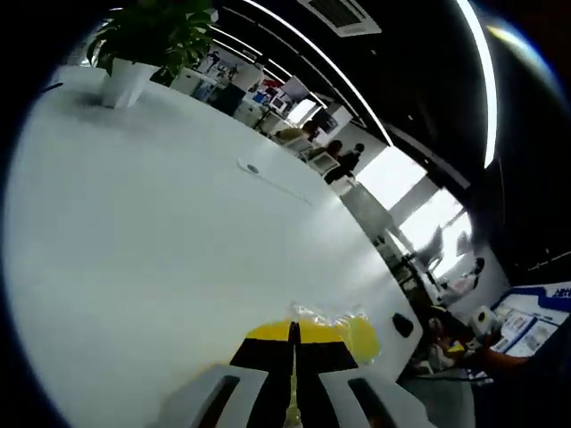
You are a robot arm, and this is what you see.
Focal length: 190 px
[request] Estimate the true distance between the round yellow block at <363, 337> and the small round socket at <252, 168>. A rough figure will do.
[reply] I'd say 48cm.
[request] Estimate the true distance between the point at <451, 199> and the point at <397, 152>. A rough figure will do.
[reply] I'd say 218cm.
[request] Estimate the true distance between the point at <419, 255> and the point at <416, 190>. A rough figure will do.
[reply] I'd say 455cm.
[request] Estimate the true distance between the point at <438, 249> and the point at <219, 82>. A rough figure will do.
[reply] I'd say 325cm.
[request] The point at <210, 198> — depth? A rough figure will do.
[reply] Roughly 29cm.
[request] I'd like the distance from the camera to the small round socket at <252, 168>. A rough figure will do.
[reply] 50cm from the camera.
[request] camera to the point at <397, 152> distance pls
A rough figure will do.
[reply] 476cm or so.
